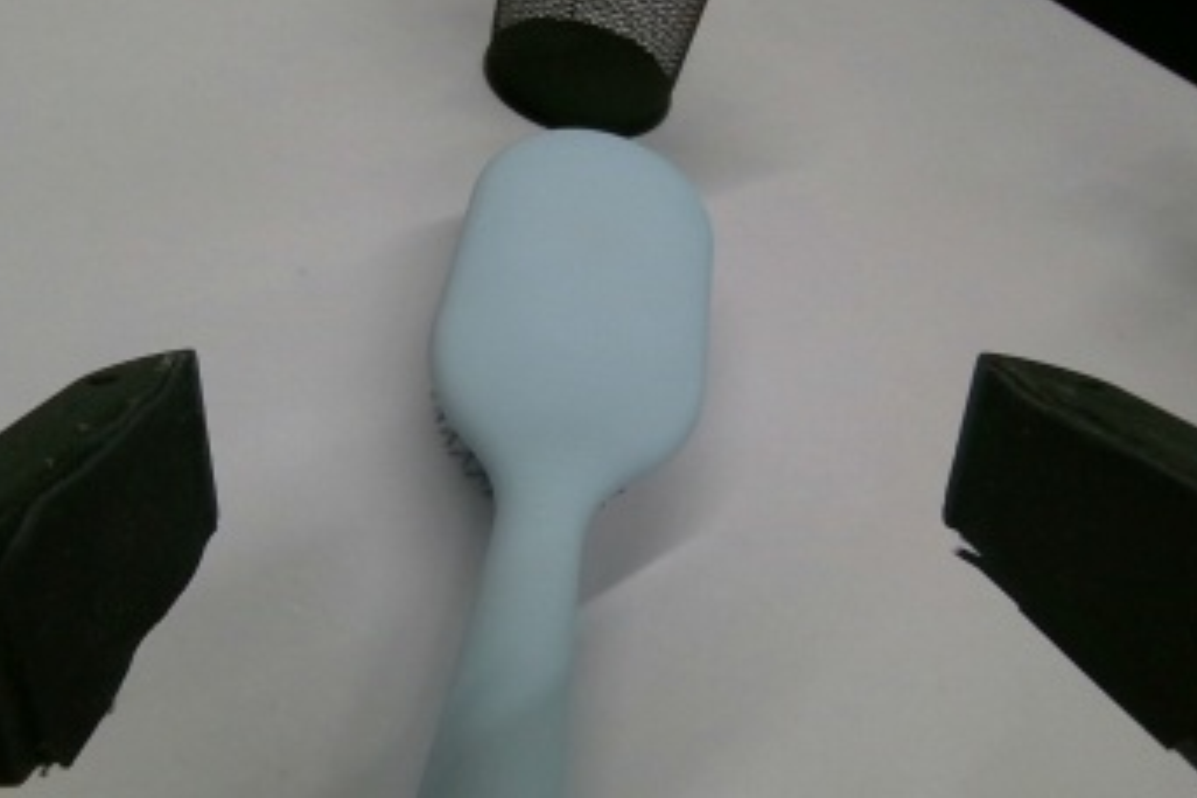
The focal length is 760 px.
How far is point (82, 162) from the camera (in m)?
0.248
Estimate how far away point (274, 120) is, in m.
0.281
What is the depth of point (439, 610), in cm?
18.2
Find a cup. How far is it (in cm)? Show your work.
Pixel: (596, 36)
Endpoints: (488, 47), (687, 47)
Apparent size = 687 - 488 = 199 px
Real size ≈ 8.0 cm
Distance = focal length × real size / apparent size = 760 × 8.0 / 199 = 30.6 cm
